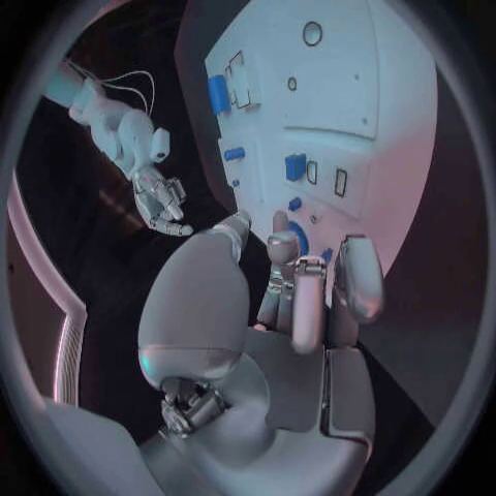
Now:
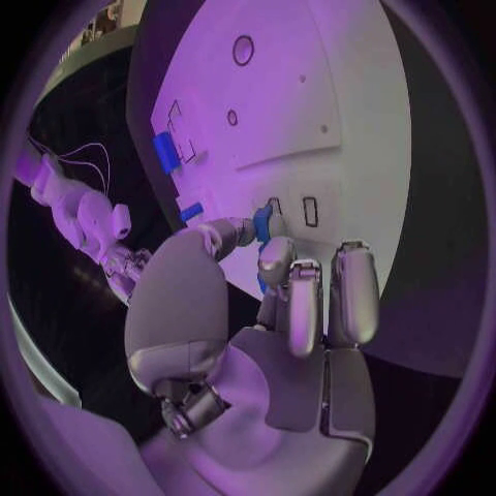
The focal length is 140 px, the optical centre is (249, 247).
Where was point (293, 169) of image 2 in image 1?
[334, 144]
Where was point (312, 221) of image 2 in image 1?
[340, 191]
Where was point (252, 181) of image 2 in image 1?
[297, 142]
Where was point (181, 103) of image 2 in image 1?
[245, 56]
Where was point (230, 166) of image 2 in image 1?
[281, 124]
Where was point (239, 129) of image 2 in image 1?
[296, 95]
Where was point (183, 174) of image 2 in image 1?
[231, 117]
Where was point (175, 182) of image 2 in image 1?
[219, 124]
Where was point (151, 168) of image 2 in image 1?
[195, 107]
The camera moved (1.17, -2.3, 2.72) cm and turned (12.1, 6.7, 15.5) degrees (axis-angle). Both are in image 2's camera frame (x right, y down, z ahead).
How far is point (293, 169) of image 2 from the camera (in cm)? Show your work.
Same point in image 1: (334, 144)
Lens distortion: too large to triangulate
Estimated depth: about 10.7 cm
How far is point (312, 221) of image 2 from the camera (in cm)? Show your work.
Same point in image 1: (340, 191)
Lens distortion: too large to triangulate
Estimated depth: about 11.8 cm
